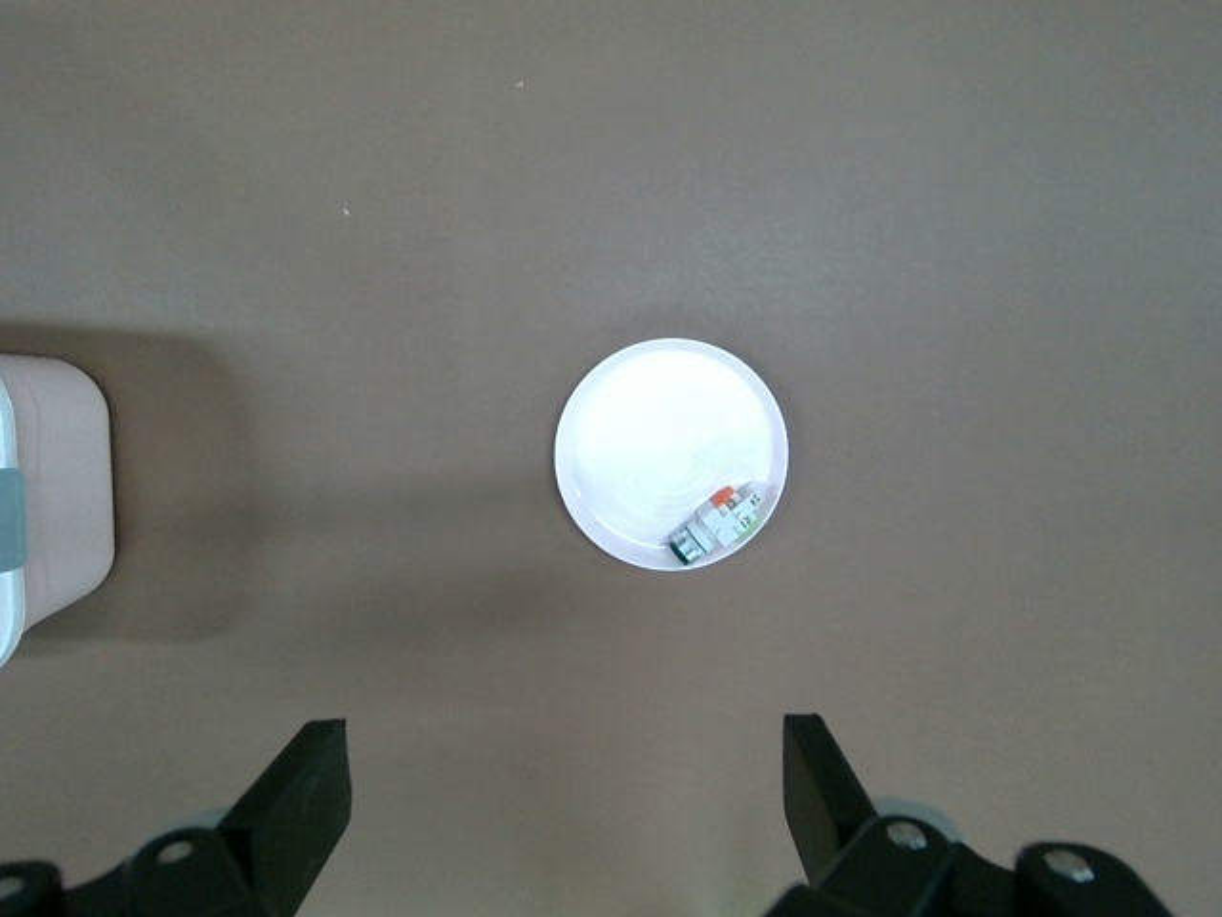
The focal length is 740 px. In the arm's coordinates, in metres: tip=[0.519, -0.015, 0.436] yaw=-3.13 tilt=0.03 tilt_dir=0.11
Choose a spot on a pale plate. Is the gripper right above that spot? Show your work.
Pale plate: pixel (673, 421)
Where the gripper would land: (612, 470)
Error right in the image ≈ 0.050 m
Error up in the image ≈ 0.039 m
Image right, in the arm's axes = (cos(yaw), sin(yaw)) = (cos(-3.13), sin(-3.13)) = (-1.000, -0.012)
Image up, in the arm's axes = (-sin(yaw), cos(yaw)) = (0.012, -1.000)
Move = error right × image right + error up × image up = 0.050 × (-1.000, -0.012) + 0.039 × (0.012, -1.000) = (-0.050, -0.040) m
New position = tip + move = (0.519, -0.015) + (-0.050, -0.040) = (0.469, -0.055) m
Distance to move = √((-0.050)² + (-0.040)²) = 0.064 m
Lined up (within 0.02 m)? 0.064 ≥ 0.02, so no
